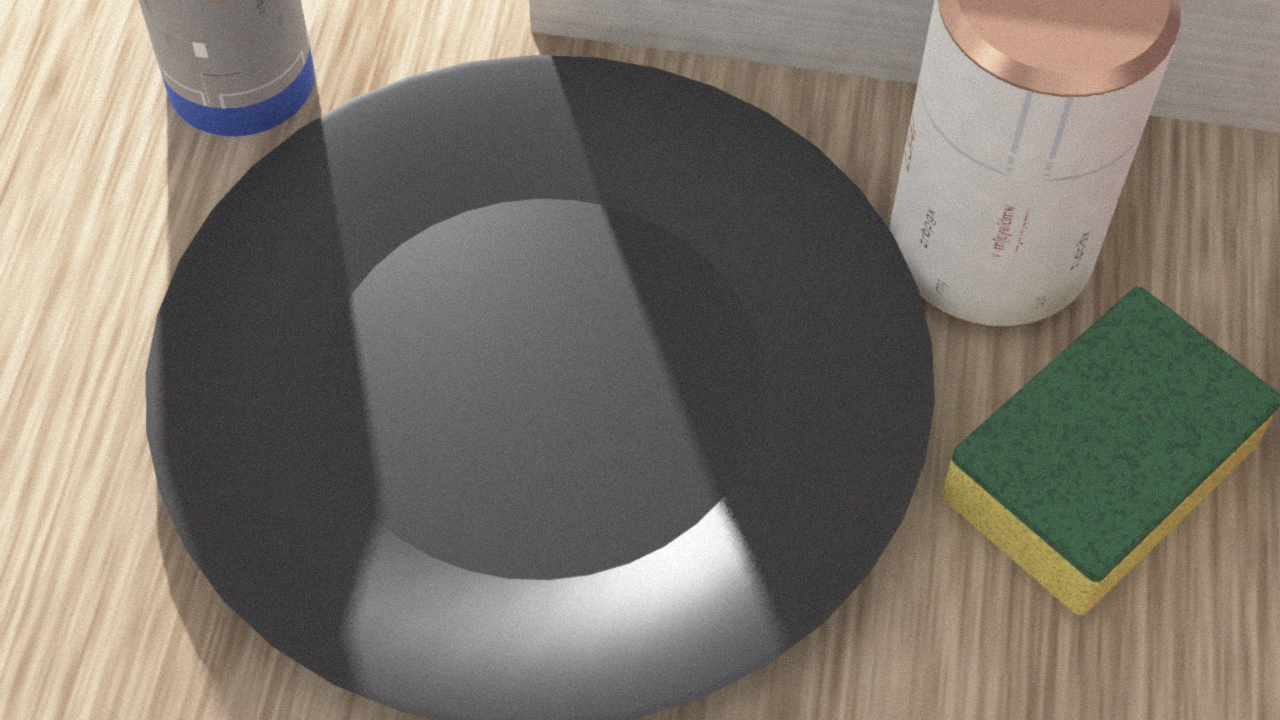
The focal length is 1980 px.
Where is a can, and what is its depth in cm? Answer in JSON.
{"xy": [1023, 148], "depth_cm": 54.4}
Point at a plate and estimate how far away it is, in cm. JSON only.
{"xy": [539, 391], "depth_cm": 60.6}
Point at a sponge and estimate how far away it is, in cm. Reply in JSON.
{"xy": [1108, 448], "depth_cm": 56.9}
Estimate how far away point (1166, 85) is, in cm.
65.6
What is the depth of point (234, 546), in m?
0.566
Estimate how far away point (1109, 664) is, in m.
0.565
